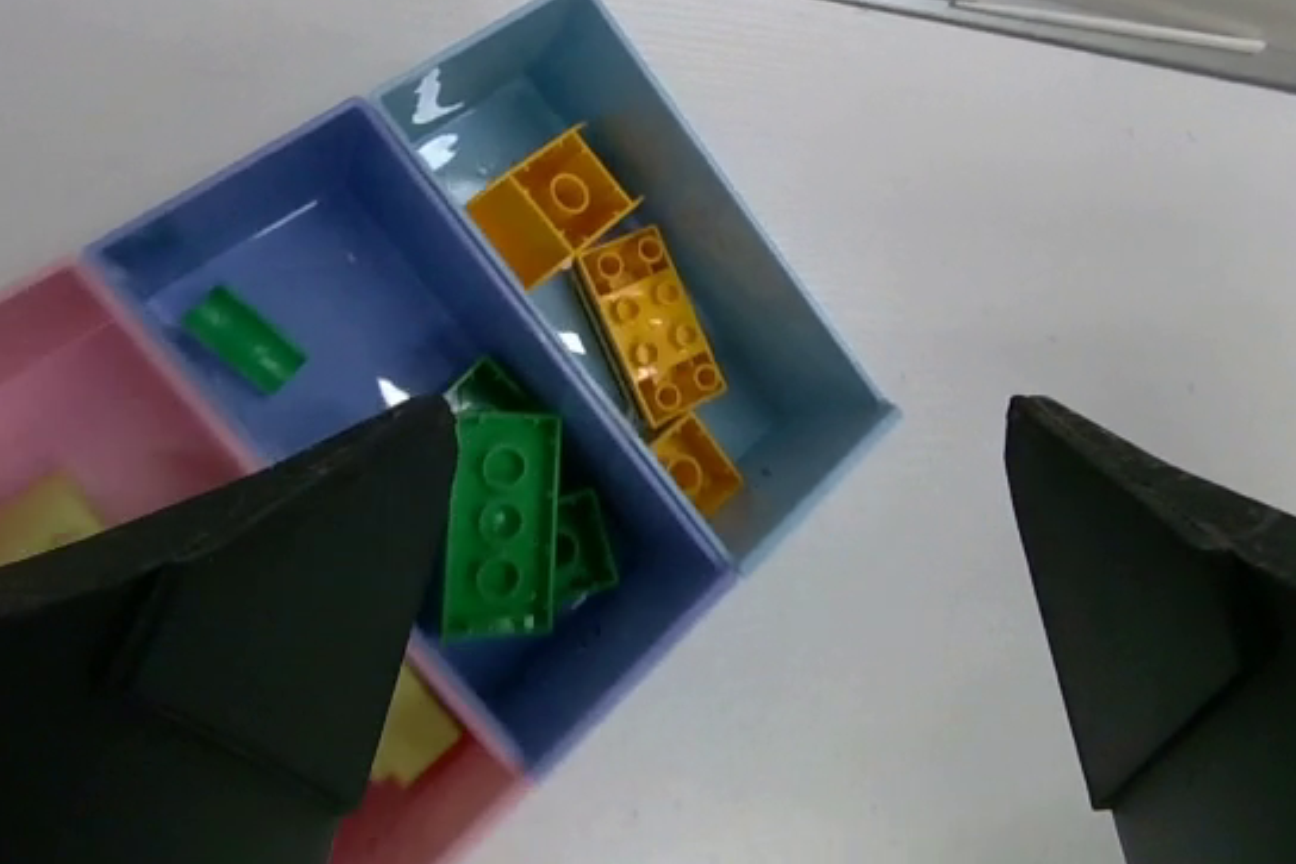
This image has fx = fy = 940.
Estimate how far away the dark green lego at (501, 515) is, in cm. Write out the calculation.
Actual span ~ 6.3 cm
Endpoints: (496, 634), (506, 413)
Apparent span = sqrt((506 - 496)**2 + (634 - 413)**2) = 221 px
Depth = focal length * actual span / apparent span = 940 * 6.3 / 221 = 26.8 cm
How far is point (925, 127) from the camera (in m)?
0.413
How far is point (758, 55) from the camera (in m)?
0.380
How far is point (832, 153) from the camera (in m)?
0.389
